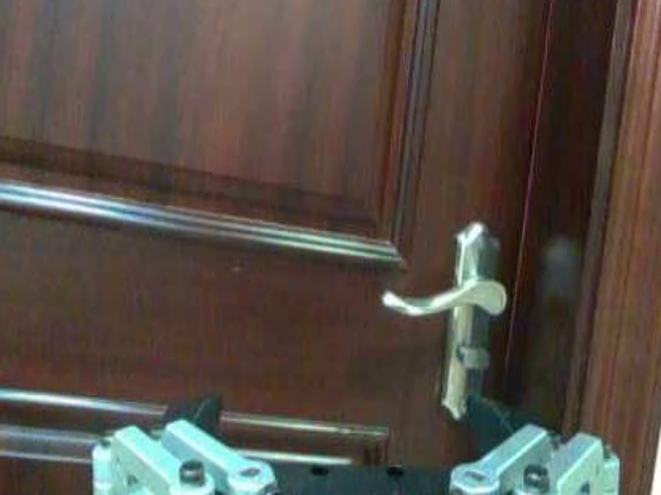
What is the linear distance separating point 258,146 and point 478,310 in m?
0.23

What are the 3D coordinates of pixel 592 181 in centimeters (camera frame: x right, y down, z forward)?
(21.3, -4.1, 42.4)

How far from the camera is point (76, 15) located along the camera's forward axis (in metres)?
0.43

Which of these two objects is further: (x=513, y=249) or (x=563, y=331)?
(x=513, y=249)

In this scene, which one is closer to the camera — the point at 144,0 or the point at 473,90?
the point at 144,0

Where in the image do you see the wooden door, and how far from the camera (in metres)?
[171,43], 0.442 metres

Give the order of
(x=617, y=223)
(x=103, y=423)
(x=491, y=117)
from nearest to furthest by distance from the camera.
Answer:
(x=617, y=223) < (x=103, y=423) < (x=491, y=117)

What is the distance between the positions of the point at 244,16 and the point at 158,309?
20.7 cm

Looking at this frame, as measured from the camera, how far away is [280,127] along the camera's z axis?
46.3 cm

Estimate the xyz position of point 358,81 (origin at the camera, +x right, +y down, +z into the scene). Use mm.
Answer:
(25, -114, 472)

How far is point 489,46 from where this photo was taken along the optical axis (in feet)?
1.61

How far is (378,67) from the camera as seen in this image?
1.554 ft

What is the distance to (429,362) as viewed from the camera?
0.50 m

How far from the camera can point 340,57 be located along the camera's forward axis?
18.40 inches

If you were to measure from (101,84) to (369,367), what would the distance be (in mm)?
304

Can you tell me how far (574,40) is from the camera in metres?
0.46

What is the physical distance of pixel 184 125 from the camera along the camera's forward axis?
449mm

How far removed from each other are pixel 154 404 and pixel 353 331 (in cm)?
18.7
